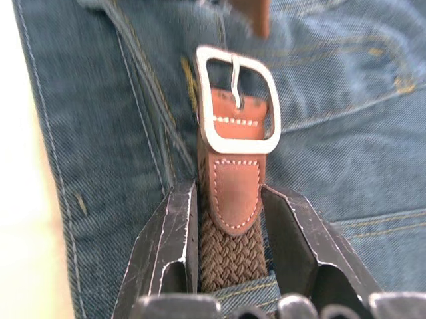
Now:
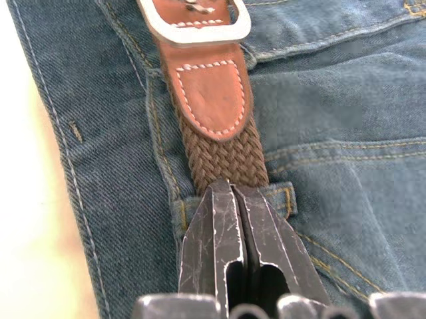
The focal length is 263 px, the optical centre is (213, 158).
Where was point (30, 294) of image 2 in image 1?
out of view
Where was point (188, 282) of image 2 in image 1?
on the gripper
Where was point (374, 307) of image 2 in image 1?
on the gripper
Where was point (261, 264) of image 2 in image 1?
on the gripper
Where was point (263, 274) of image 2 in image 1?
on the gripper
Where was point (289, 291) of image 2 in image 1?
on the gripper
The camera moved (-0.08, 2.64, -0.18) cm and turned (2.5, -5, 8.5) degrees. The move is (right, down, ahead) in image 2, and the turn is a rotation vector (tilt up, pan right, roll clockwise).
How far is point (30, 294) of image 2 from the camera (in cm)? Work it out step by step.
In image 1: out of view, so can't triangulate
Estimated depth ≈ 8.6 cm
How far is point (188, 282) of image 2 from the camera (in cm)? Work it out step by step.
In image 1: it moves with the camera, so can't triangulate
Estimated depth ≈ 5.5 cm
